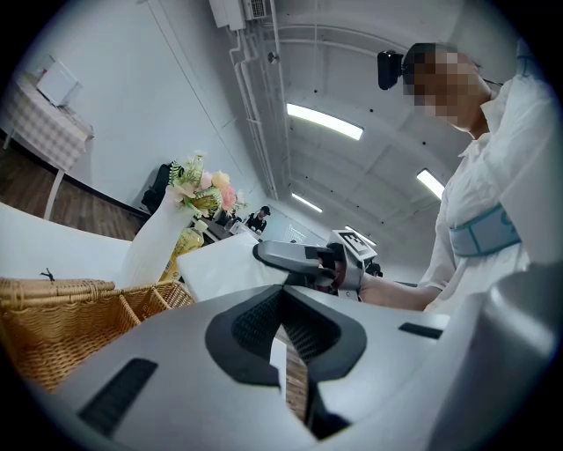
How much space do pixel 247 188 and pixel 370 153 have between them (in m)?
3.63

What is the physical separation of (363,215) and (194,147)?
5.12m

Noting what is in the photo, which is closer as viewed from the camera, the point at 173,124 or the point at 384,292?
the point at 384,292

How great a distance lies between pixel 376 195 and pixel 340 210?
1.66m

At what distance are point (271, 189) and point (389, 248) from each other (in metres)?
5.11

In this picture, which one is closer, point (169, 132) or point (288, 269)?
point (288, 269)

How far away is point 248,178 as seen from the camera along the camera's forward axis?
4045 millimetres

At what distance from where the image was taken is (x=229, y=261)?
139 mm

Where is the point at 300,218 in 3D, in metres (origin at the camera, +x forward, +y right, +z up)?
(5.222, 0.785, 0.176)

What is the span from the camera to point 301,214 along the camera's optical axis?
17.333 ft

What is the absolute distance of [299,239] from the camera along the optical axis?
195.10 inches

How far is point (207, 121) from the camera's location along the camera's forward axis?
1883mm

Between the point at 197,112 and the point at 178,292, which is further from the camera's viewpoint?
the point at 197,112

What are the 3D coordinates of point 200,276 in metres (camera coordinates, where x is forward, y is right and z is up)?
(0.115, -0.080, -0.054)

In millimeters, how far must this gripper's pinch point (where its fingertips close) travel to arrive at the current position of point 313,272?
57

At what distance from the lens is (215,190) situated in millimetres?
210

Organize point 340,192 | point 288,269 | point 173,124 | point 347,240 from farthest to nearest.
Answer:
point 340,192, point 173,124, point 347,240, point 288,269

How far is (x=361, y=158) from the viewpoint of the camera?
262.8 centimetres

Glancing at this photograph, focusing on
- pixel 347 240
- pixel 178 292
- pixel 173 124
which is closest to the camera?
pixel 347 240

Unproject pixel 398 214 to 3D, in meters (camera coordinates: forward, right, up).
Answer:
(3.130, 3.414, 0.231)

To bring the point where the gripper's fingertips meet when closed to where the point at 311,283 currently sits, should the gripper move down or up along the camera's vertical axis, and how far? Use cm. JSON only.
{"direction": "down", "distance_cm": 3.0}

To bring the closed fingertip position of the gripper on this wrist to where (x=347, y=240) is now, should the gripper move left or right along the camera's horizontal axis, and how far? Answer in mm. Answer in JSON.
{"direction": "right", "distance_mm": 95}

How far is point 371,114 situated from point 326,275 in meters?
2.85

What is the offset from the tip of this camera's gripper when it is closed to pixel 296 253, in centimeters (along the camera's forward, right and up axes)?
(4.7, 1.1, 1.6)

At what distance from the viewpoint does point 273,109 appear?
235.7cm

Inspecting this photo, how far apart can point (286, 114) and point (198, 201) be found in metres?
2.67

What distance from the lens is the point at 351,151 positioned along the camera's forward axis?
260.8 centimetres
